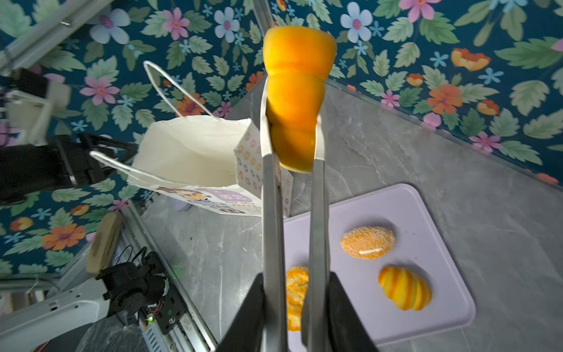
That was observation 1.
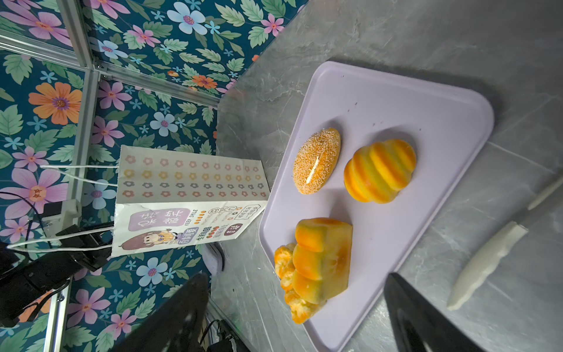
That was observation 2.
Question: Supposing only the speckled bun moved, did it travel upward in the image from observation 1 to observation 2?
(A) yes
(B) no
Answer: A

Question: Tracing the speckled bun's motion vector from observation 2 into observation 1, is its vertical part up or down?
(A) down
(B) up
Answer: A

